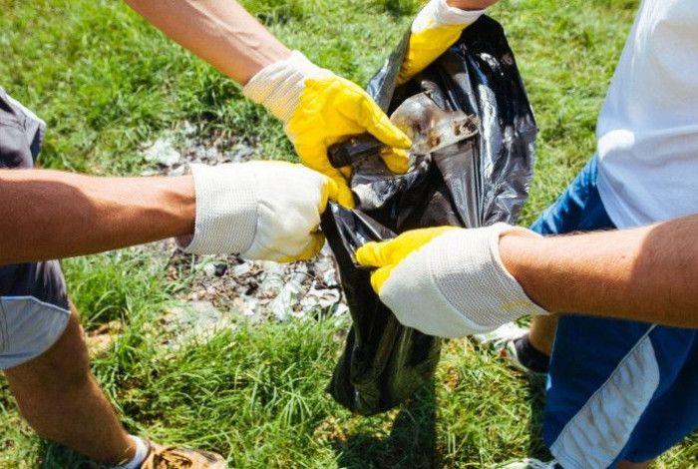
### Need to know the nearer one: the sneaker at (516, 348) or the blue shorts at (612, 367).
The blue shorts is closer to the camera.

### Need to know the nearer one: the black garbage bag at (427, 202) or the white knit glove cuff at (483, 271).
The white knit glove cuff is closer to the camera.

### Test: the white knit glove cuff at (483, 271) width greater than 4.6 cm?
yes

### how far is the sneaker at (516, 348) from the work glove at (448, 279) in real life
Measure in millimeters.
555 mm or so.

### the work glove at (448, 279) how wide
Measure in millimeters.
Somewhere near 116 mm.

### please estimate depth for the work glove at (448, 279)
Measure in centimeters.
Estimated at 100 cm.

